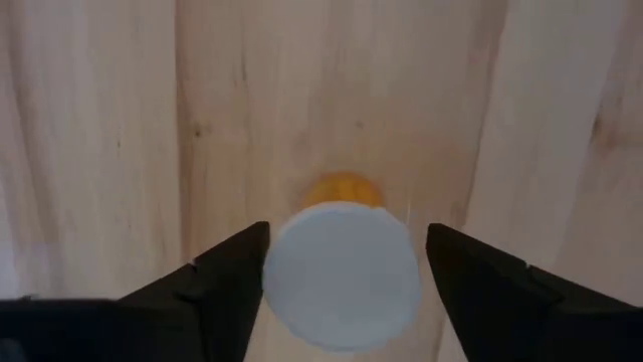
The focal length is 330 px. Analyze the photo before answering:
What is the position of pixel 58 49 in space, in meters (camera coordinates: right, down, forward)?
(-0.122, -0.062, 0.148)

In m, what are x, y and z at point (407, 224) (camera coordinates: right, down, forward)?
(0.041, 0.020, 0.162)

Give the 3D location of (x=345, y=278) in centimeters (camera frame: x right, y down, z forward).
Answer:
(0.6, 2.7, 9.5)

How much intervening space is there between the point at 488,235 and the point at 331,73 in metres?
0.111

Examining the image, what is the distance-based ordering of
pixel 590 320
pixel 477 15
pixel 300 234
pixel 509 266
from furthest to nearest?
1. pixel 477 15
2. pixel 300 234
3. pixel 509 266
4. pixel 590 320

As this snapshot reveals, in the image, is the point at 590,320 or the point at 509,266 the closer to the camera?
the point at 590,320

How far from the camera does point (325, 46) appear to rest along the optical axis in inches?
5.71

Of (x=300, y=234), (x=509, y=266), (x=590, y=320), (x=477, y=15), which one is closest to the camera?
(x=590, y=320)

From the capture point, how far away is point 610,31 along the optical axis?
14.1 cm

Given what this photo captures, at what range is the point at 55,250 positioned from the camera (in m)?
0.169

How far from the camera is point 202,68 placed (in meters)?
0.148

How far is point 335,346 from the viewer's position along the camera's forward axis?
9.8 cm

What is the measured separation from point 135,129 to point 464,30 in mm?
159

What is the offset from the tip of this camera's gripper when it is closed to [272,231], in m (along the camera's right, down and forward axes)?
(-0.036, 0.005, 0.055)

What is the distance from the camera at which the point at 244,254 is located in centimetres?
8.2

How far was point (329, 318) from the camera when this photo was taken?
9.7cm

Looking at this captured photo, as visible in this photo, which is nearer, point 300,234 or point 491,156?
point 300,234

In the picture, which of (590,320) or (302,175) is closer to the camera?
(590,320)

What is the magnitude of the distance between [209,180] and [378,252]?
100 mm

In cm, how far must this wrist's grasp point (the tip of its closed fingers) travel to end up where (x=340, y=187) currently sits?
4.0

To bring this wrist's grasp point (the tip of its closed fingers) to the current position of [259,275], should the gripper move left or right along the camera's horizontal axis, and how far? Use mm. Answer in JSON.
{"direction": "left", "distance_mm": 29}

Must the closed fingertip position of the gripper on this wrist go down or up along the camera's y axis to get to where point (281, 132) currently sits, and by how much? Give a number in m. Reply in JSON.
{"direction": "up", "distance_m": 0.044}

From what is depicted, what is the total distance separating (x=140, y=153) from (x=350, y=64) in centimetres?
10.9

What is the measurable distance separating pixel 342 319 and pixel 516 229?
11.3cm

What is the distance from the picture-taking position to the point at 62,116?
6.07 inches

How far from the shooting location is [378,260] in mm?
93

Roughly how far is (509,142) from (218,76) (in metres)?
0.139
